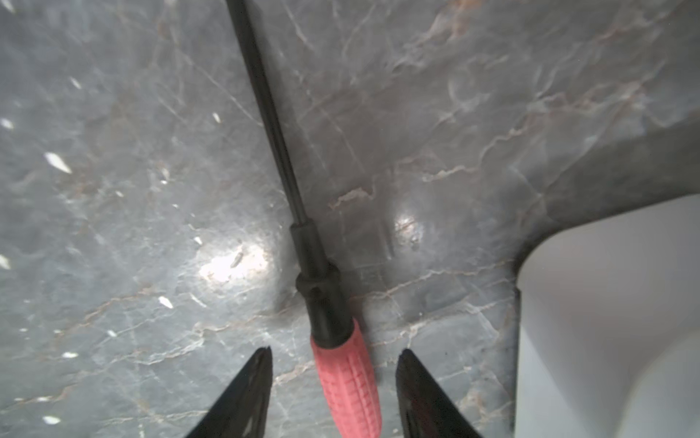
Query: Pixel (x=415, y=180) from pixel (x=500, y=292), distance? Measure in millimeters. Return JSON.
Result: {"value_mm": 59}
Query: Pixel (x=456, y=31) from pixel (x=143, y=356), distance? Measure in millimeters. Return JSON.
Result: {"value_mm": 165}
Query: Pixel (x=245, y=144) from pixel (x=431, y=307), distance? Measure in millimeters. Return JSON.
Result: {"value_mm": 90}
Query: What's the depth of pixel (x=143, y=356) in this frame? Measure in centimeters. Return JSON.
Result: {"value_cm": 11.1}
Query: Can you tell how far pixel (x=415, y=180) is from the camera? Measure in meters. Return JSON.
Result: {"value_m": 0.079}
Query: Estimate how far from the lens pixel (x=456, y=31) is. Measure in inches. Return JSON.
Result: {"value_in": 2.5}
